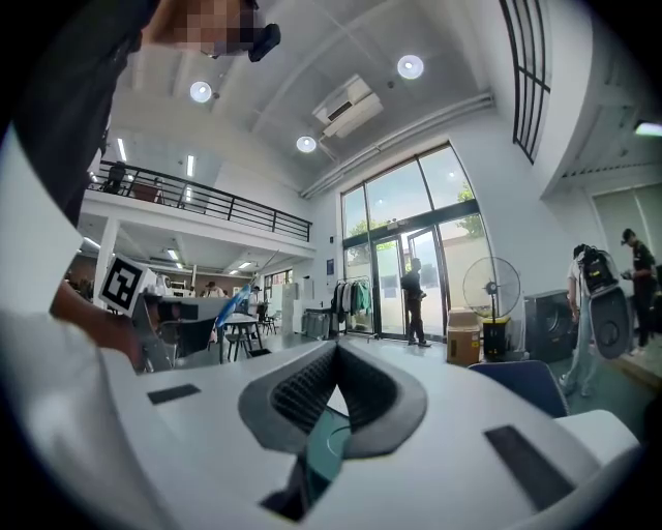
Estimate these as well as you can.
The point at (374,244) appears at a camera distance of 4.03 m.
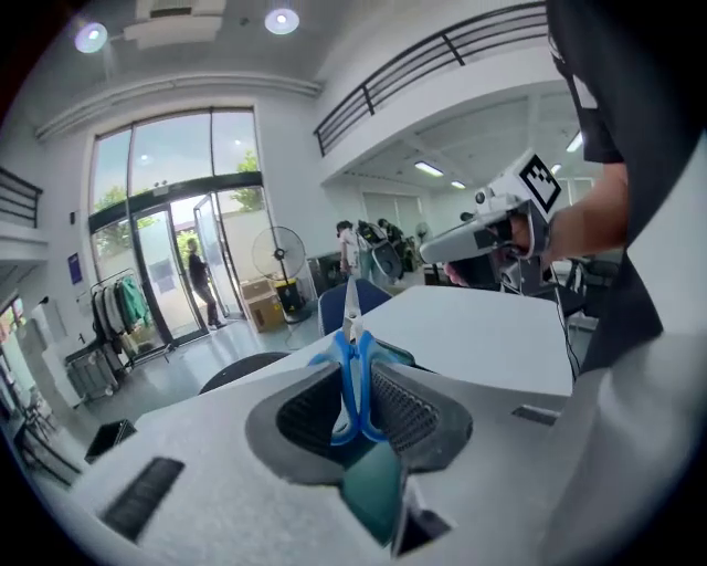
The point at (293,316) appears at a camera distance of 2.73 m.
